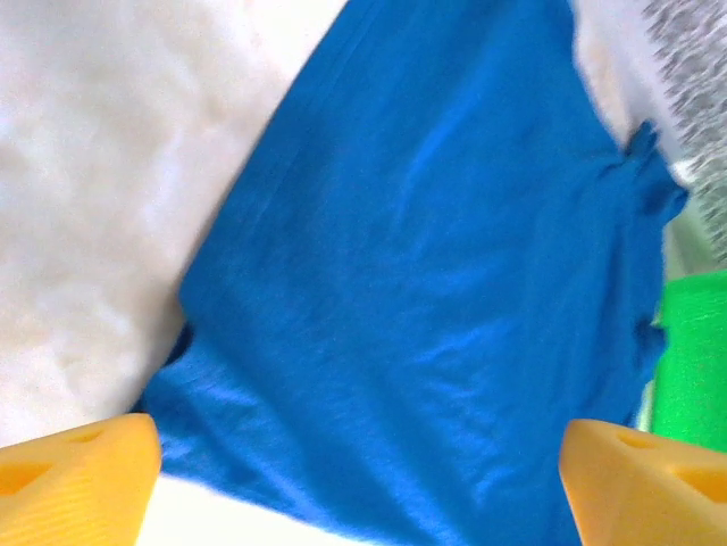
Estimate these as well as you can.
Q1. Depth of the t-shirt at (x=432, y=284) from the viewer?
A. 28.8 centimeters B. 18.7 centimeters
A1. A.

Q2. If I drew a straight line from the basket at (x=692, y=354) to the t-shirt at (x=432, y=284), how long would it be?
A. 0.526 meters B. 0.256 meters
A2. A.

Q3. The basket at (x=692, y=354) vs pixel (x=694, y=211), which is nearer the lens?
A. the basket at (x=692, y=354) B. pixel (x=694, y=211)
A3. A.

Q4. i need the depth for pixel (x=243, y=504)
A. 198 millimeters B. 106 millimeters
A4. A.

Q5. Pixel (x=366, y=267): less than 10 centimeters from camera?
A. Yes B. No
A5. B.

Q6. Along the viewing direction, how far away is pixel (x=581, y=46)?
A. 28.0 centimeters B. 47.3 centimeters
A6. B.

